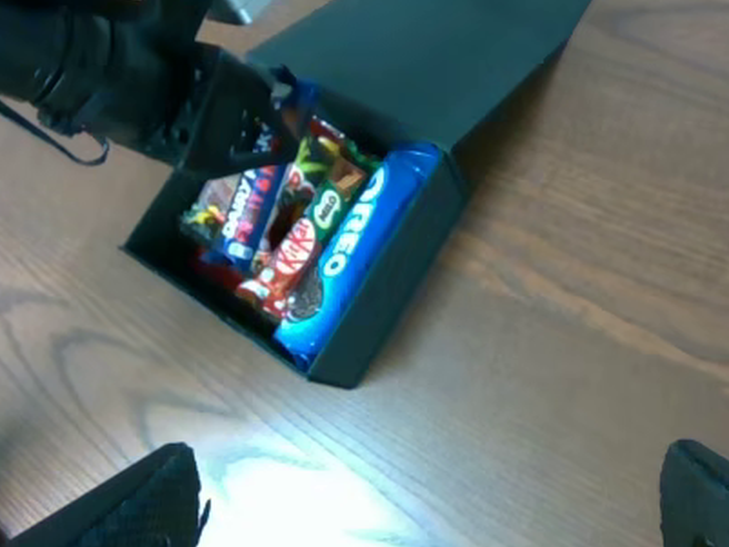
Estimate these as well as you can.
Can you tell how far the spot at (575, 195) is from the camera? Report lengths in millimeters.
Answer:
440 mm.
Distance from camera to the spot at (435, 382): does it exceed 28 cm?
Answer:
Yes.
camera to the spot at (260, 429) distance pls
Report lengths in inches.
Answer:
18.9 in.
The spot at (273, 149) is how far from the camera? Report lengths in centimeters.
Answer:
37.0 cm.
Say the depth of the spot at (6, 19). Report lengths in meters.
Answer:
0.253 m.
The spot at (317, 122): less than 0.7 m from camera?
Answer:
Yes.
